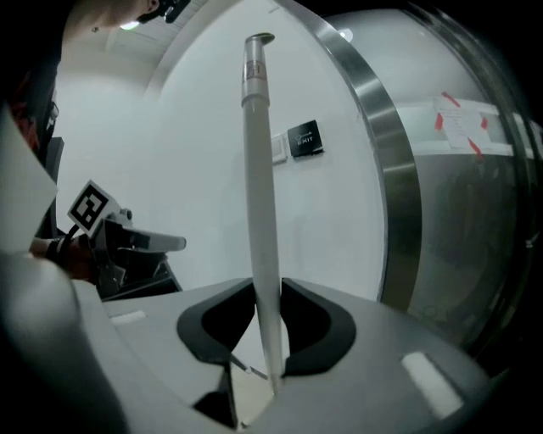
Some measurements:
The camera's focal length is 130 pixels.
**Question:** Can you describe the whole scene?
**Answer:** Black gripper fingers hold a long, thin white object upright in the middle of a fisheye view. Behind it are a white wall and, on the right, a glass panel with a metal frame and a paper taped up with red tape. On the left is another device carrying a black and white square marker.

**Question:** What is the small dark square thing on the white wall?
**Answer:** It is a dark wall plate with some light lettering on it.

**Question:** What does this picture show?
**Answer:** A wide-angle view from a gripper shows its black fingers around a long white rod-like object, with a white wall and a metal-framed glass panel behind.

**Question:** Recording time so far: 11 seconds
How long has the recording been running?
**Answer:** It has been running for 11 seconds.

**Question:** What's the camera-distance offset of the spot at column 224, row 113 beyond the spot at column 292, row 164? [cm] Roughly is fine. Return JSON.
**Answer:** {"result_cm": 13}

